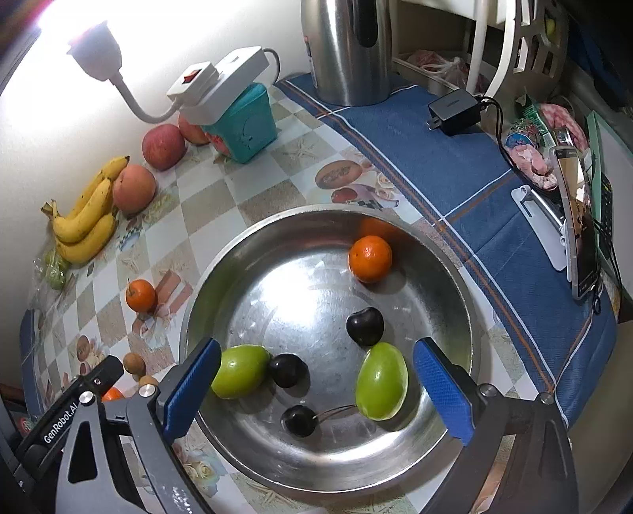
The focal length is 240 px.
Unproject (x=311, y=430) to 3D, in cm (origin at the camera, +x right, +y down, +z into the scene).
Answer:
(-0.3, 11.9, 15.4)

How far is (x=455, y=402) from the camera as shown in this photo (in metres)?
0.065

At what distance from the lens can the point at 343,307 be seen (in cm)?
19.7

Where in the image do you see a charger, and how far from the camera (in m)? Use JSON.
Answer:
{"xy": [453, 111], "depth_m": 0.218}

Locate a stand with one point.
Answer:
(542, 231)

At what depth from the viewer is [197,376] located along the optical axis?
0.266 feet

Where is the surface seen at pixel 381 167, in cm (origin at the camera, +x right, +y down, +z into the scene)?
(7.2, -11.5, 24.2)

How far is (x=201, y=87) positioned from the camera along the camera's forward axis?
0.520 feet

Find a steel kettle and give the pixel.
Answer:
(348, 48)

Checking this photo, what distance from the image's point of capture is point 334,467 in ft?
0.465

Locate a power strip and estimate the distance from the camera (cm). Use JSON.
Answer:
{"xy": [223, 82], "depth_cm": 17.0}

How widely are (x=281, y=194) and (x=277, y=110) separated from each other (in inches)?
7.17

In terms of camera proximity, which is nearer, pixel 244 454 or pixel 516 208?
pixel 244 454

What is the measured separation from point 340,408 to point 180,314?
6.96 inches

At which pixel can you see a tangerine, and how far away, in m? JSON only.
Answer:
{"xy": [370, 259], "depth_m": 0.175}

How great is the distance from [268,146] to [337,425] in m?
0.318

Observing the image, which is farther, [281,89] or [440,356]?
[281,89]

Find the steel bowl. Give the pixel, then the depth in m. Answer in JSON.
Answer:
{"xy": [328, 208], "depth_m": 0.194}

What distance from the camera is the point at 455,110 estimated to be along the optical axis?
21.7 centimetres

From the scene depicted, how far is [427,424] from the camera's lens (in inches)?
5.57

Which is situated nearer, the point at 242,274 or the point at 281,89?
the point at 242,274

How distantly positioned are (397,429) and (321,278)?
0.142 meters

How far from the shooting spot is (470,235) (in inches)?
7.85
